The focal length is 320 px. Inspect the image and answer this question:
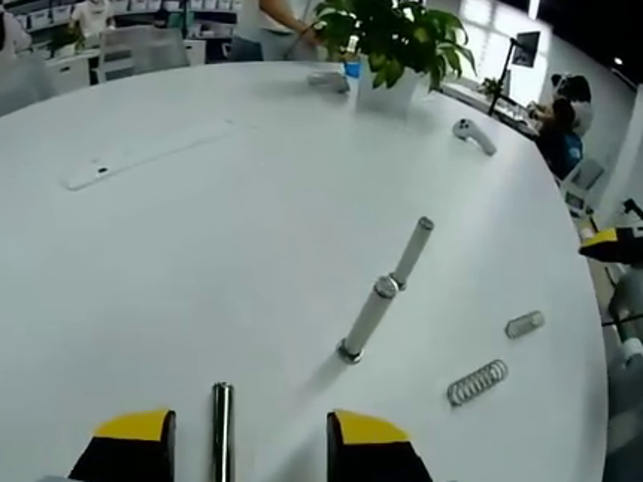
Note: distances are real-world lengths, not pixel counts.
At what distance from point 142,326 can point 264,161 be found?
0.815 ft

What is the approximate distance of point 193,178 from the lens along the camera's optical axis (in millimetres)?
299

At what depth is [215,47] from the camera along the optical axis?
15.137ft

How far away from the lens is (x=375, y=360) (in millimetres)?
180

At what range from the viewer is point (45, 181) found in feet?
0.82

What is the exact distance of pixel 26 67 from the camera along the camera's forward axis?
0.54 meters

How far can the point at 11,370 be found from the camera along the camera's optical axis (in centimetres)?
10.3

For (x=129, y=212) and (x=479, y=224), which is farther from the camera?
(x=479, y=224)

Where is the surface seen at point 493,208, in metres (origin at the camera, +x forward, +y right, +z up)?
(0.422, 0.259, 0.053)

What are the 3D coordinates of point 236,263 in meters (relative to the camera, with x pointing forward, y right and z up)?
(0.218, -0.060, -0.016)

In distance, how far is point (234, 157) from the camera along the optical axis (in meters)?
0.35

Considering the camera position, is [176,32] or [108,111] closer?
[108,111]

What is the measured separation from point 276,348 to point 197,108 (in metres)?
0.48

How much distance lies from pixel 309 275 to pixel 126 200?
0.18m

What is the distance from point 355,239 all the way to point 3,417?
0.944 ft

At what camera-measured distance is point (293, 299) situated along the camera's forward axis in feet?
0.67

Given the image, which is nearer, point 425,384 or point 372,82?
point 425,384

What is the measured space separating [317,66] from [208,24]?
4738mm

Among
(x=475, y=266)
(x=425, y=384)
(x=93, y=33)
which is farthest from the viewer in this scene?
(x=93, y=33)

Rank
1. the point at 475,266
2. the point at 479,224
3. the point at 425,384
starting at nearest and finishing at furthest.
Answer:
the point at 425,384, the point at 475,266, the point at 479,224

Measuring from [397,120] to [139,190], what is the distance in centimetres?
60.8

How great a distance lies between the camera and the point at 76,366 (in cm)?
12.4

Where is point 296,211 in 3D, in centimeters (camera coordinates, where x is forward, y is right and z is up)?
(28.7, -2.3, 2.7)
